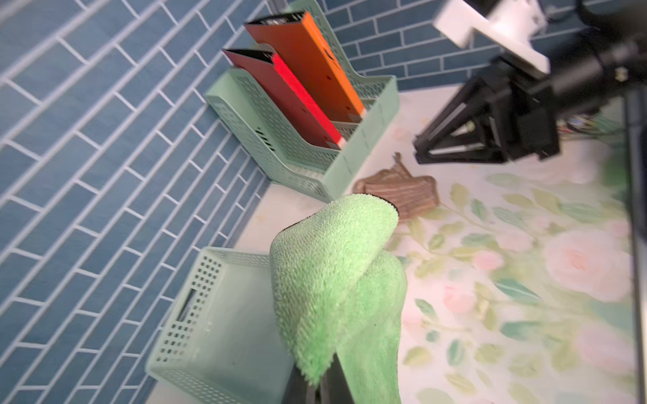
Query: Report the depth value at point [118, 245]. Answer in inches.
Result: ~16.6in
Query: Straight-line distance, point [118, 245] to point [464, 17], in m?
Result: ~0.582m
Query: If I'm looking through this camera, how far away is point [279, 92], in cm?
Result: ~43.1cm
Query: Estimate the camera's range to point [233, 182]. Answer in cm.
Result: ~60.8cm
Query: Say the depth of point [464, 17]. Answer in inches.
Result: ~7.0in
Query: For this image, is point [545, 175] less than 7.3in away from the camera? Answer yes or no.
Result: no
